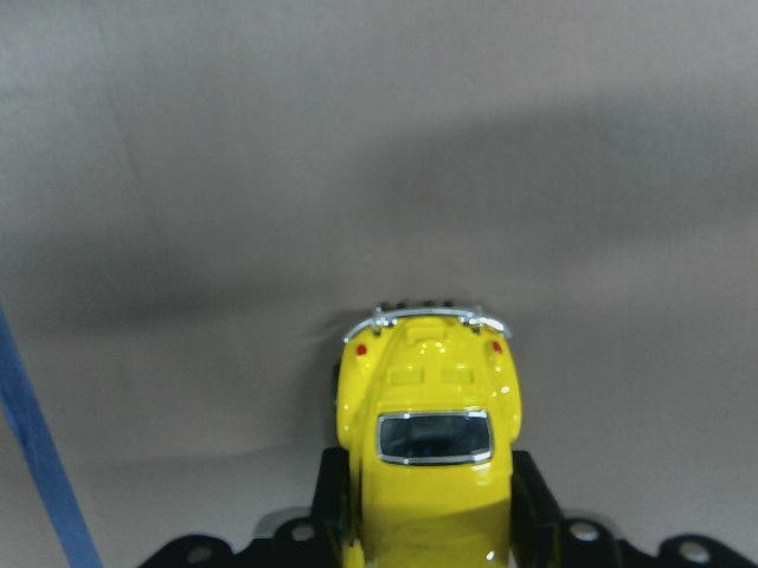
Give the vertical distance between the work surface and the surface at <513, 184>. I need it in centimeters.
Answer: It's 0.0 cm up.
